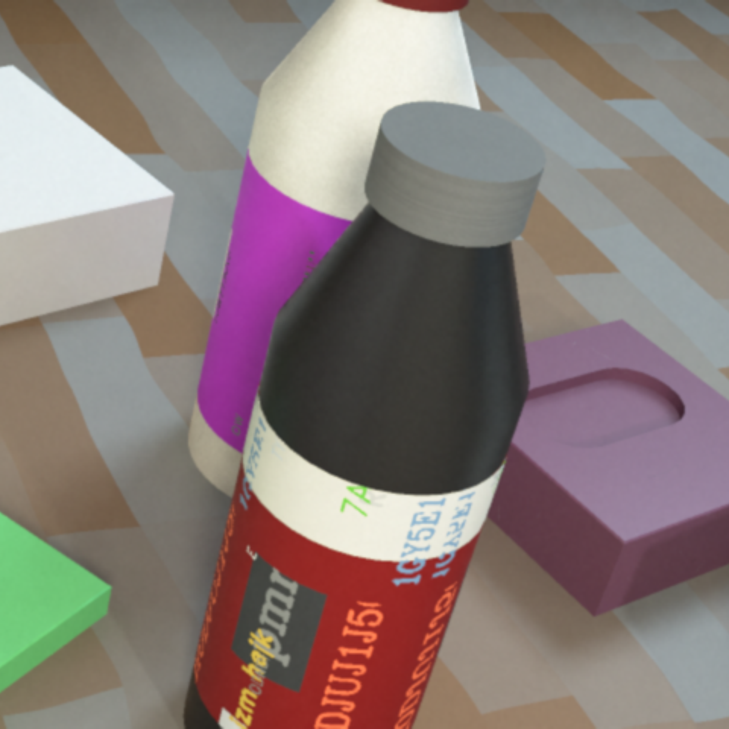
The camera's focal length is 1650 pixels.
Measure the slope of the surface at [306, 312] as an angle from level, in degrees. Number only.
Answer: 68
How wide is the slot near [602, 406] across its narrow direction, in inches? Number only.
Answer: 1.1
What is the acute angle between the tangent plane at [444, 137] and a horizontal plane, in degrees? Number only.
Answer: 0
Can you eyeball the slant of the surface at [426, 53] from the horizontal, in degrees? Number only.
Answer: 63
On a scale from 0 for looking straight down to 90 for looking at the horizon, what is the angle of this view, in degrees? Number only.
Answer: 58
